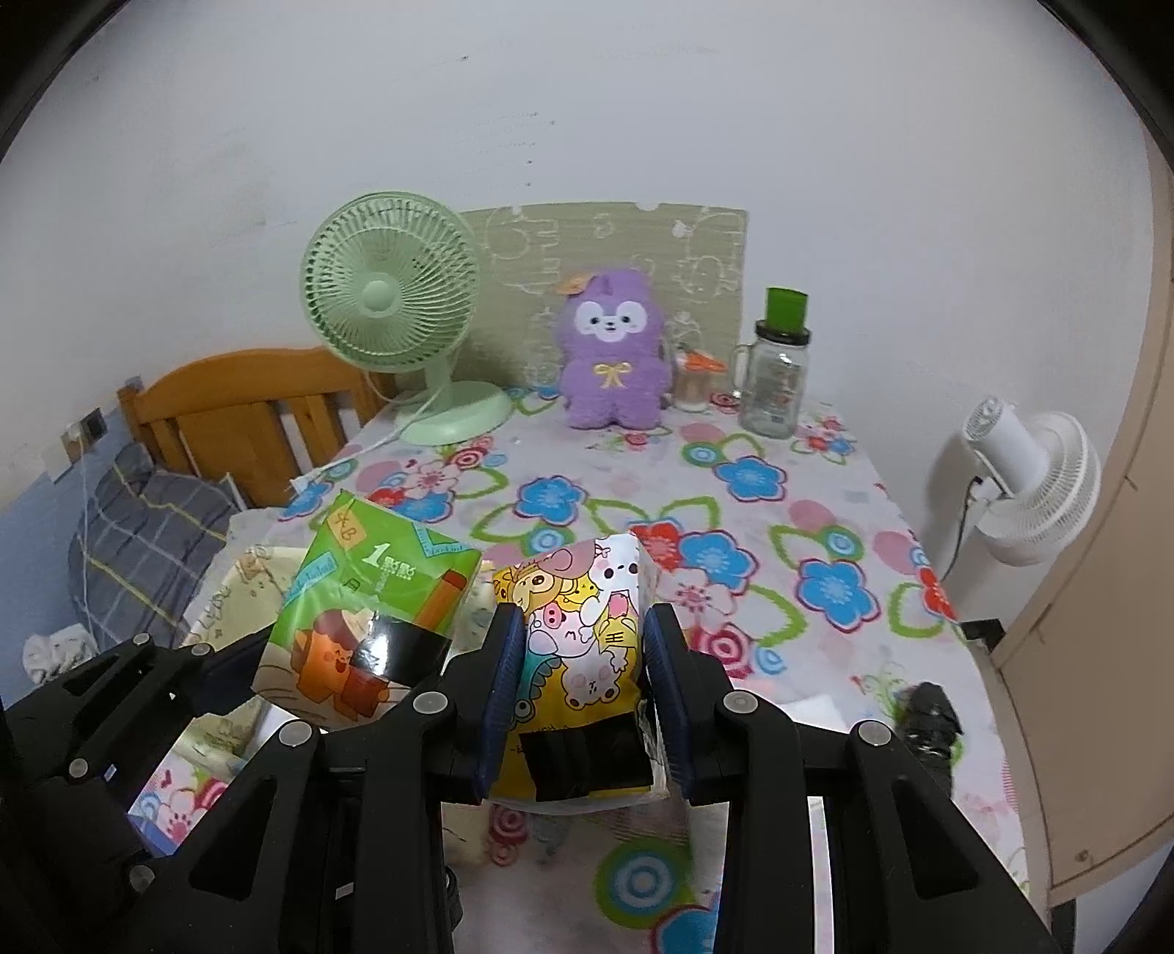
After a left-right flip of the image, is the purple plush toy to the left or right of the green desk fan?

left

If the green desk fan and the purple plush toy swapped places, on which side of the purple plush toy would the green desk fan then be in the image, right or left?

right

